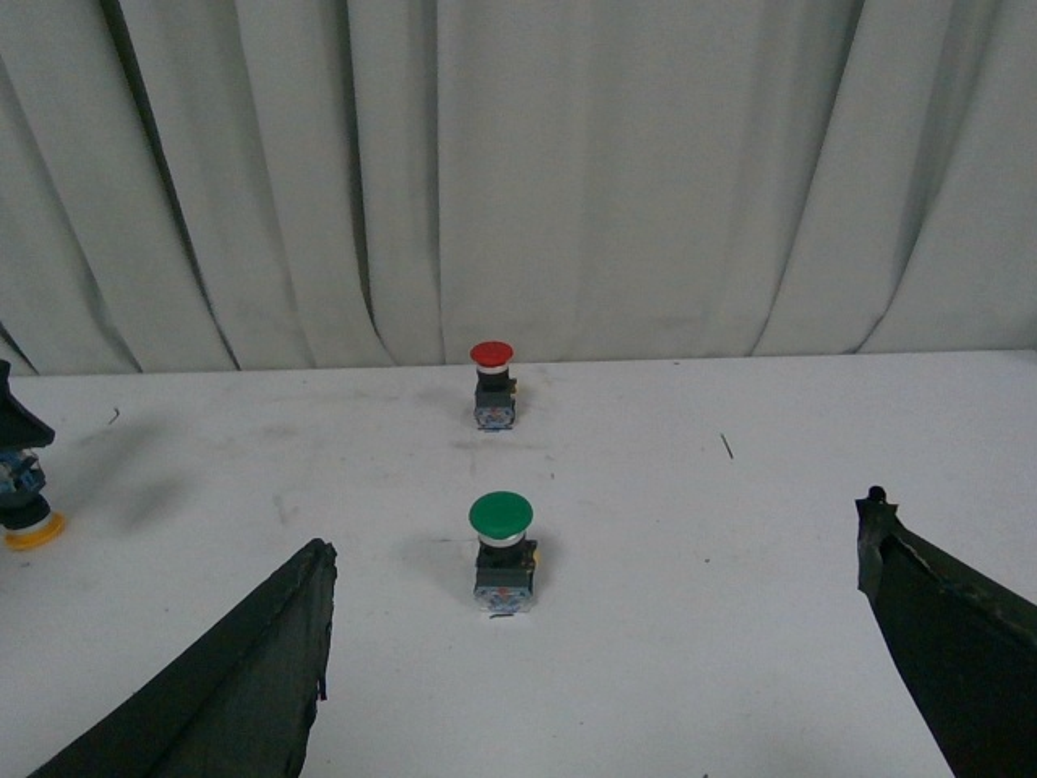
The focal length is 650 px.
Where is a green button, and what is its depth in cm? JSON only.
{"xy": [503, 514], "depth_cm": 38.7}
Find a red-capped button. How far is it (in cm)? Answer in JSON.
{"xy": [488, 355], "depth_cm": 56.9}
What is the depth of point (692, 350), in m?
0.701
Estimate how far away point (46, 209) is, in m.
0.612
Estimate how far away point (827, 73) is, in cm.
53.6
